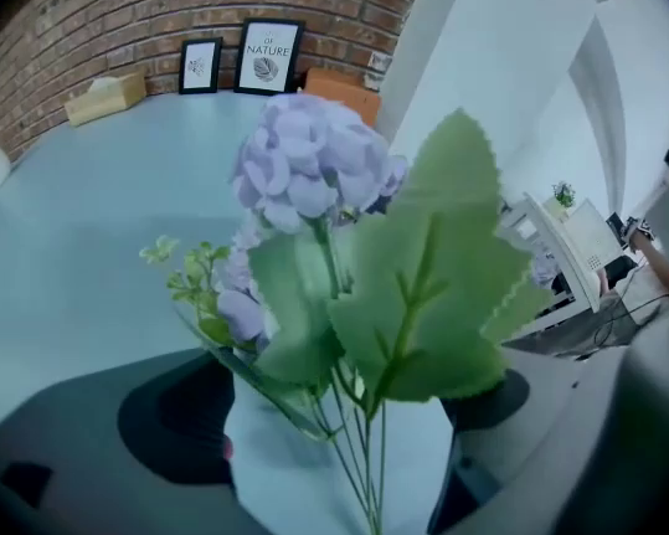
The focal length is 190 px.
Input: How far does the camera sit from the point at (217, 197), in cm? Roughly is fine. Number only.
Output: 17
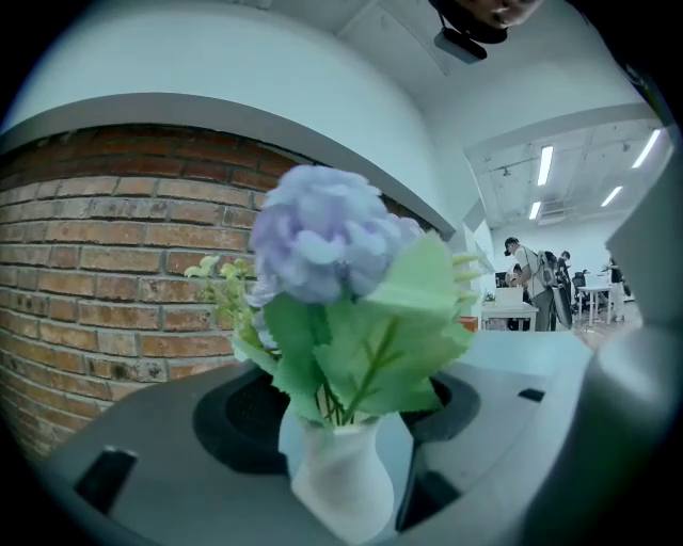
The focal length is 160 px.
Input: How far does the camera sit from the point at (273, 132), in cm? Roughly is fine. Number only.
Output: 32
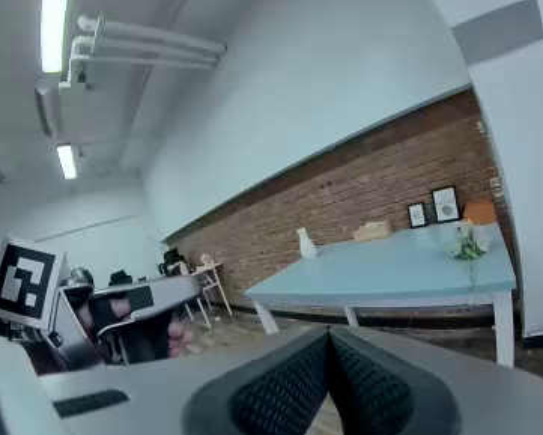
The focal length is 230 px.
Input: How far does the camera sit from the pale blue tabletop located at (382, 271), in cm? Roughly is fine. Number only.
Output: 80
